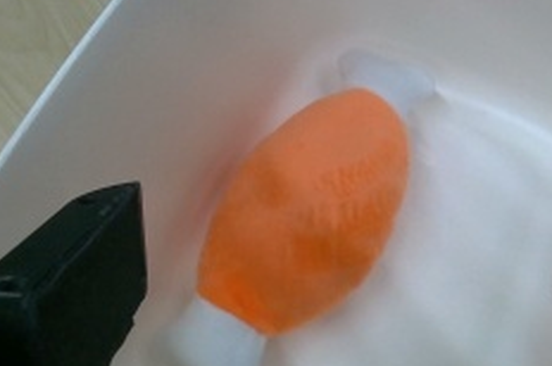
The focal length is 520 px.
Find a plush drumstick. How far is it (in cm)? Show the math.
Pixel: (300, 229)
Edge pixels: (232, 182), (367, 272)
Apparent span = sqrt((367 - 232)^2 + (272 - 182)^2) = 162 px
Real span ≈ 7.1 cm
Depth = focal length * real span / apparent span = 520 * 7.1 / 162 = 22.8 cm
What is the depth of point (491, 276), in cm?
25.7
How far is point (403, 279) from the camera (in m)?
0.26
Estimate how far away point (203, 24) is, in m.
0.18
